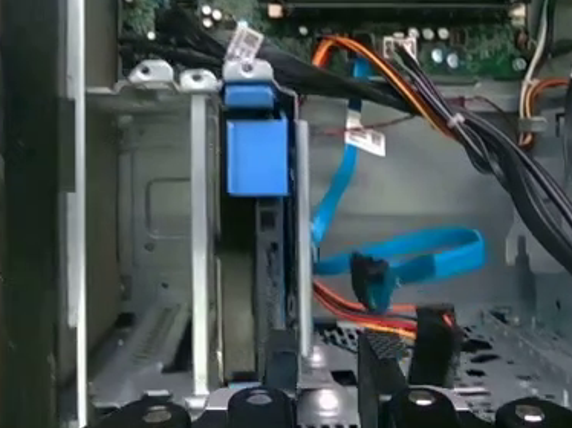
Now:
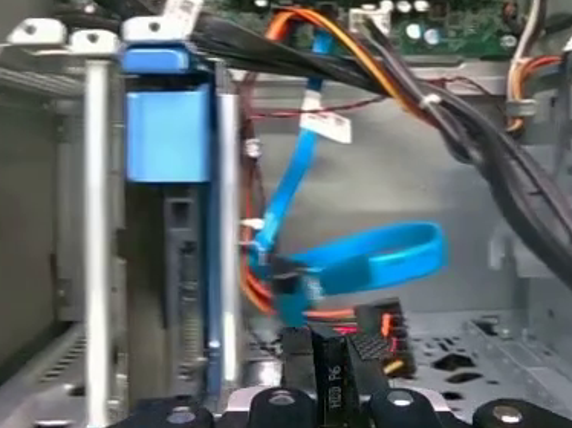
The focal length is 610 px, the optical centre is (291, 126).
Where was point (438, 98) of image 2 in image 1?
[462, 118]
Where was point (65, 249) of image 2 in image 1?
[125, 249]
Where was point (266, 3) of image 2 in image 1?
[308, 31]
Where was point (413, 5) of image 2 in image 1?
[436, 33]
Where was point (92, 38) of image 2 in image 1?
[195, 78]
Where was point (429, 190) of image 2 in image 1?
[450, 195]
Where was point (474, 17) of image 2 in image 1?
[489, 43]
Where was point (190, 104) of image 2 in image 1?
[276, 132]
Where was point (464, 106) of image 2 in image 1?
[485, 124]
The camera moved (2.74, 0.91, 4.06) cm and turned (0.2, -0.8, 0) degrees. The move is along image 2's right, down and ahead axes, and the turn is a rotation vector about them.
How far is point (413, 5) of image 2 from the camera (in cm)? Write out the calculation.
In image 1: (436, 33)
Lens distortion: small
Corrected for the turn = (436, 33) rotated by (-0.2, 0.8, 0) degrees = (445, 35)
Shift in x = 445 - 413 = 32 px
Pixels from centre = 445 - 291 = 154 px
Depth = (focal length * move right - pixels from centre * move ahead) / shift = (610 * 2.74 - 154 * 4.06) / 32 = (1671.4 - 625.24) / 32 = 1046.16 / 32 = 32.7 cm
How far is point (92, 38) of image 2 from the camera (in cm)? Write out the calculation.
In image 1: (195, 78)
Lens distortion: small
Corrected for the turn = (195, 78) rotated by (-0.2, 0.8, 0) degrees = (204, 80)
Shift in x = 204 - 92 = 112 px
Pixels from centre = 204 - 291 = -87 px
Depth = (focal length * move right - pixels from centre * move ahead) / shift = (610 * 2.74 - (-87) * 4.06) / 112 = (1671.4 - (-353.22)) / 112 = 2024.62 / 112 = 18.1 cm
